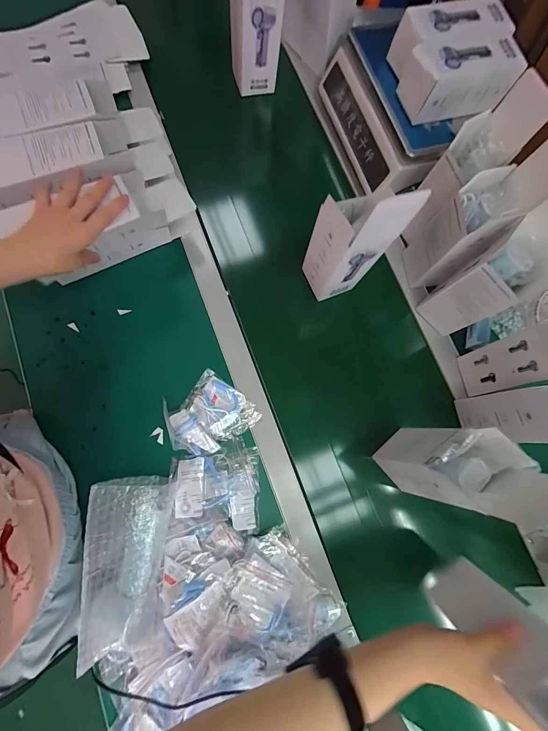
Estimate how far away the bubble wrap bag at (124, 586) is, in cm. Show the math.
Endpoints: (109, 480), (85, 673)
Physical size ≈ 24.6 cm
Apparent size = √((109 - 85)² + (673 - 480)²) = 194 px
Focal length ≈ 320 px
Depth = focal length · physical size / apparent size = 320 · 24.6 / 194 = 40.6 cm
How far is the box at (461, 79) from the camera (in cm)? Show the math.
Endpoints: (396, 87), (526, 67)
Physical size ≈ 20.7 cm
Apparent size = √((526 - 396)² + (87 - 67)²) = 132 px
Depth = focal length · physical size / apparent size = 320 · 20.7 / 132 = 50.2 cm
